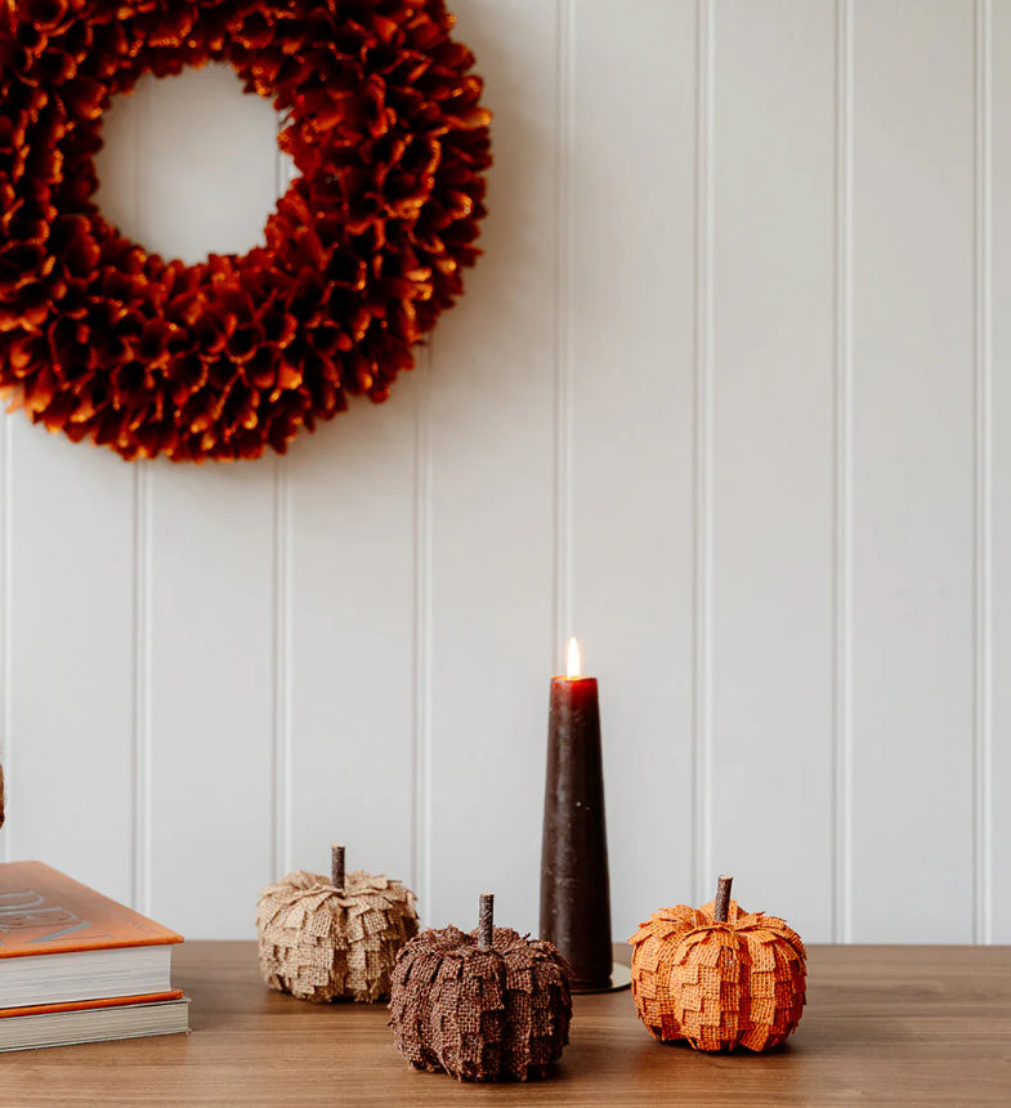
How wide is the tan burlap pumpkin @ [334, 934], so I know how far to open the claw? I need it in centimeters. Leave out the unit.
9.5
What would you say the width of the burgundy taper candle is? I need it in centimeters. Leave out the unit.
3.9
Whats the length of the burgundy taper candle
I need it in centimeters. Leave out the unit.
20.4
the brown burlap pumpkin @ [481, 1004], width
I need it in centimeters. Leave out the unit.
9.7
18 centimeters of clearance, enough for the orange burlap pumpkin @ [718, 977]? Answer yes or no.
yes
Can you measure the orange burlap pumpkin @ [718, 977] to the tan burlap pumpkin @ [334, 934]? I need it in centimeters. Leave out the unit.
23.9
